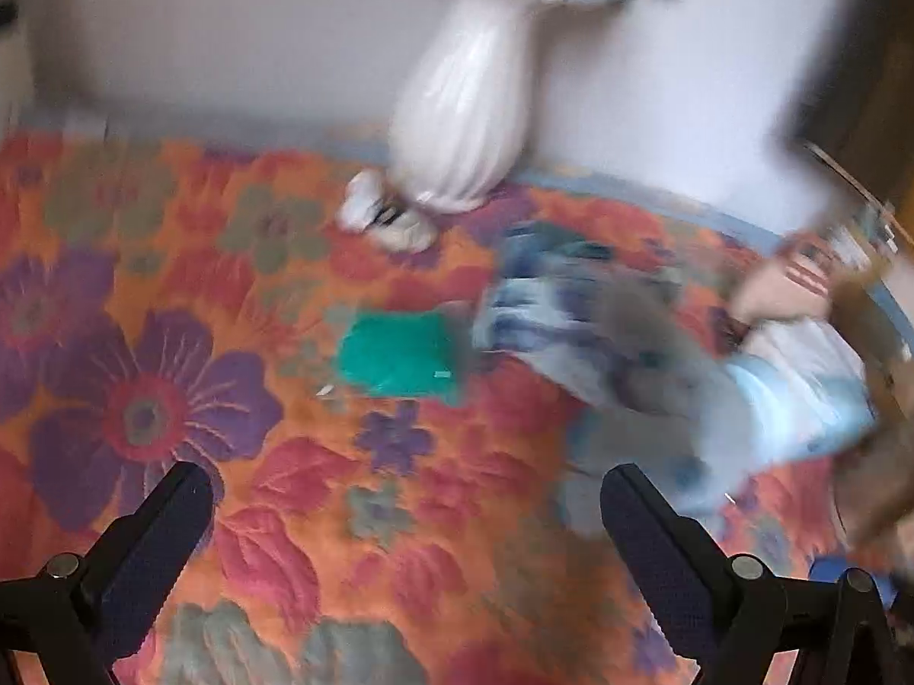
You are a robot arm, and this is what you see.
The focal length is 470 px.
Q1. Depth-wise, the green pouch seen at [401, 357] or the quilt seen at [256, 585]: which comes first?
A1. the quilt

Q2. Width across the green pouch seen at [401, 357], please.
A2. 3.8 centimetres

